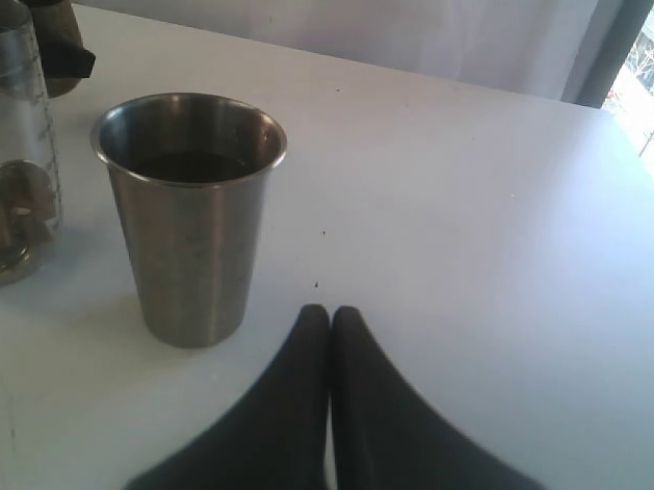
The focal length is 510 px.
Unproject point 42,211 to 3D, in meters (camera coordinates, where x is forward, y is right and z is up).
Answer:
(0.312, -0.172, 0.020)

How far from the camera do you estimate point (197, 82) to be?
58.1 centimetres

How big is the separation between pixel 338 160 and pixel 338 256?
140 millimetres

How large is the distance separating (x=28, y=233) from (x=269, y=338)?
158mm

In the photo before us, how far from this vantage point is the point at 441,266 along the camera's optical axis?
38.3 centimetres

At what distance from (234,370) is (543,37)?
0.61 meters

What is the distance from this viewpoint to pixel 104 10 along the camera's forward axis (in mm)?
731

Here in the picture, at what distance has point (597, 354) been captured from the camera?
0.34 metres

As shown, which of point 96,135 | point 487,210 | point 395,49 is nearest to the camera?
point 96,135

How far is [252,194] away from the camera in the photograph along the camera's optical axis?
0.762ft

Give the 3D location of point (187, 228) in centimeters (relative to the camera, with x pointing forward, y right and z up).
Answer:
(22.9, -6.2, 0.7)

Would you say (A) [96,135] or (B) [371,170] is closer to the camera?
(A) [96,135]

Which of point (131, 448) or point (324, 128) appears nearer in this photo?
point (131, 448)

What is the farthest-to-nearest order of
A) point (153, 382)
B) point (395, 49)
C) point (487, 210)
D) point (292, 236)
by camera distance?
point (395, 49), point (487, 210), point (292, 236), point (153, 382)

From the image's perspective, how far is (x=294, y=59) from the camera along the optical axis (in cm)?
68.3

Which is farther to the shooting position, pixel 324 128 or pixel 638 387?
pixel 324 128

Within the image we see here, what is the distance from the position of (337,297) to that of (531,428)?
13.6 cm

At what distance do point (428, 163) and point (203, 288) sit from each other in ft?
1.01

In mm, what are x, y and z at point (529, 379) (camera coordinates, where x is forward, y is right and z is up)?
(313, 121, -80)

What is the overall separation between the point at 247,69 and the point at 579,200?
1.341 ft

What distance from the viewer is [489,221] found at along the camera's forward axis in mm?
440

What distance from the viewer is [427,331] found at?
1.089ft

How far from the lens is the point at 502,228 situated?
434mm
